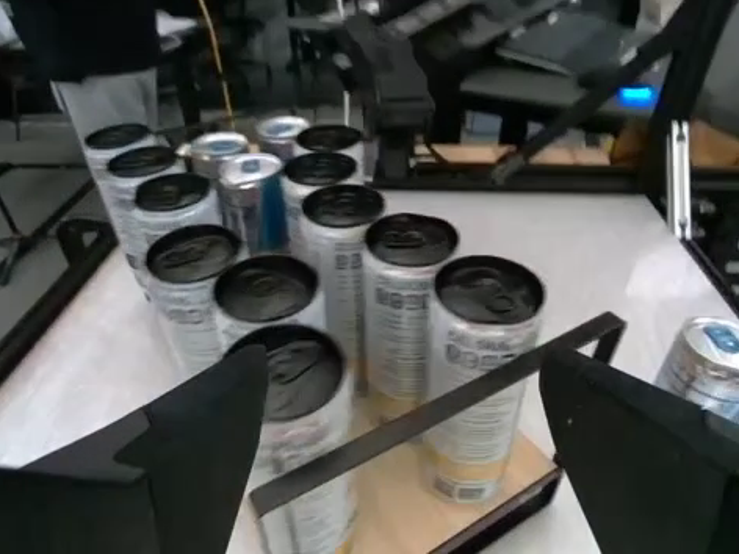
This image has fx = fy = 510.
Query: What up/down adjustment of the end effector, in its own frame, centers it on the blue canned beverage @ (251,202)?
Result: Down: 2.9 centimetres.
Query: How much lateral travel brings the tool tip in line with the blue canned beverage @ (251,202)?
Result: Left: 9.4 centimetres.
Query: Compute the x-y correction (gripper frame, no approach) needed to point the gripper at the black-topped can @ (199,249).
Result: Left: 9.8 centimetres, down: 2.9 centimetres.
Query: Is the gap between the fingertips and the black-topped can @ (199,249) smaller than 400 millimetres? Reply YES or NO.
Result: YES.
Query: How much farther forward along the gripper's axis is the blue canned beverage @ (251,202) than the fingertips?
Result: 31.4 centimetres.
